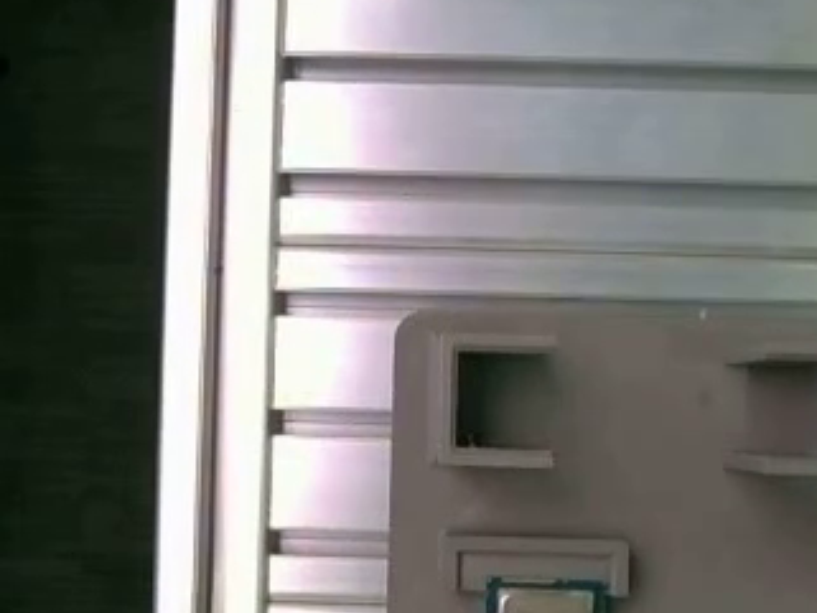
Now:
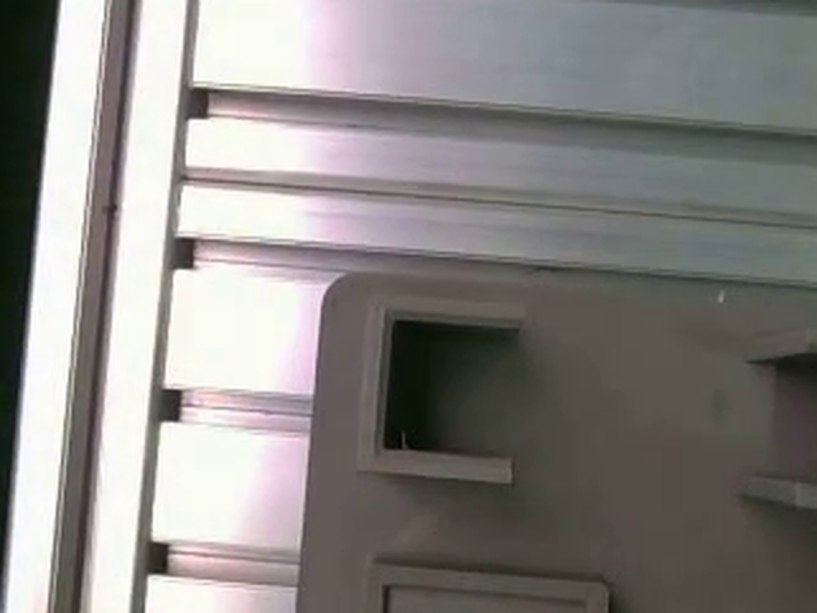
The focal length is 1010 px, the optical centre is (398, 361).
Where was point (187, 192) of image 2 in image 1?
[282, 254]
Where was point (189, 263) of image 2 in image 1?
[284, 309]
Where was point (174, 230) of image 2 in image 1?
[274, 285]
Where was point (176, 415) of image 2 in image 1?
[283, 429]
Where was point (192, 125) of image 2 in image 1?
[283, 202]
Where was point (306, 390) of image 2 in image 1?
[386, 404]
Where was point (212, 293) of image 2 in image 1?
[307, 333]
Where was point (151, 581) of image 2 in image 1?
[272, 560]
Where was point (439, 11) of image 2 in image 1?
[471, 102]
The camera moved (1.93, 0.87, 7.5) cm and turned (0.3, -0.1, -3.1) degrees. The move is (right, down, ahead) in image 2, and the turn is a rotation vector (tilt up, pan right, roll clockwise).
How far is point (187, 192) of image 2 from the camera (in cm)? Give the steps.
In image 1: (282, 254)
Lens distortion: small
Corrected for the turn = (282, 254) rotated by (-0.3, 0.1, 3.1) degrees = (290, 253)
Disparity in x = 290 - 187 = 103 px
Pixels from centre = 290 - 398 = -108 px
Depth = (focal length * move right - pixels from centre * move ahead) / disparity = (1010 * 1.93 - (-108) * 7.5) / 103 = (1949.3 - (-810)) / 103 = 2759.3 / 103 = 26.8 cm
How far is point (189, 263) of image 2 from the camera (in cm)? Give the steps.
In image 1: (284, 309)
Lens distortion: small
Corrected for the turn = (284, 309) rotated by (-0.3, 0.1, 3.1) degrees = (289, 308)
Disparity in x = 289 - 189 = 100 px
Pixels from centre = 289 - 398 = -109 px
Depth = (focal length * move right - pixels from centre * move ahead) / disparity = (1010 * 1.93 - (-109) * 7.5) / 100 = (1949.3 - (-817.5)) / 100 = 2766.8 / 100 = 27.7 cm
